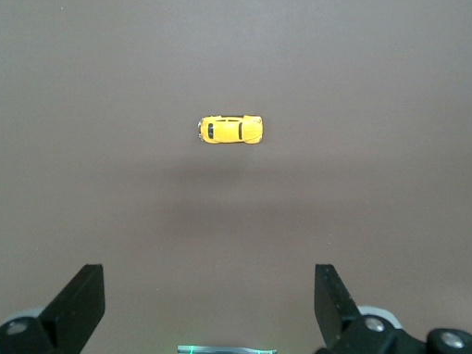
What forward distance along the gripper's axis separates the fingertips from the yellow beetle car?
A) 88.6 centimeters
B) 44.3 centimeters
C) 22.1 centimeters
D) 177.3 centimeters
B) 44.3 centimeters

In the gripper's camera frame: up or down to point at the yellow beetle car?
A) up
B) down
A) up

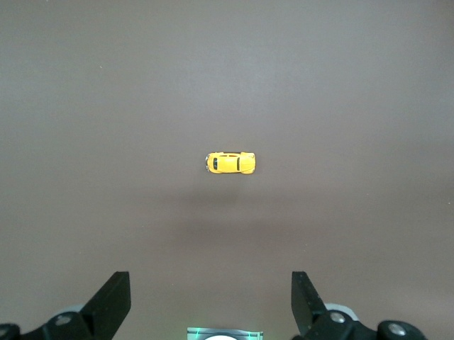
What forward distance along the gripper's axis separates the fingertips from the yellow beetle car?
A) 43.9 centimeters
B) 21.2 centimeters
A) 43.9 centimeters

In the gripper's camera frame: up or down to point at the yellow beetle car?
A) down
B) up
B) up

